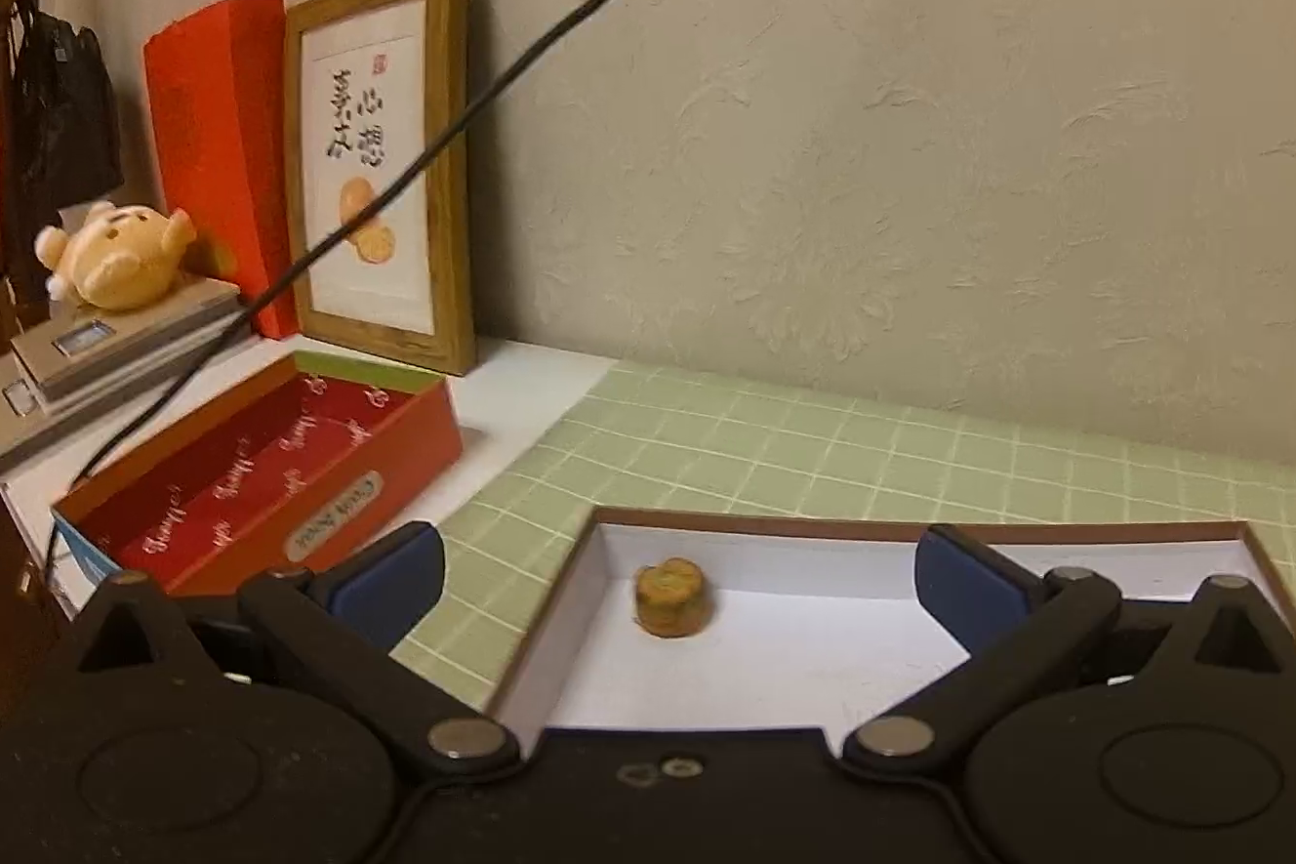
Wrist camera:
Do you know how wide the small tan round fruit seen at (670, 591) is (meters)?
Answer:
0.035 m.
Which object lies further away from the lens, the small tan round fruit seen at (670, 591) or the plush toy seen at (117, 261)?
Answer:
The plush toy.
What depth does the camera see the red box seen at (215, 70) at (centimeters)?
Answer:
58.5 cm.
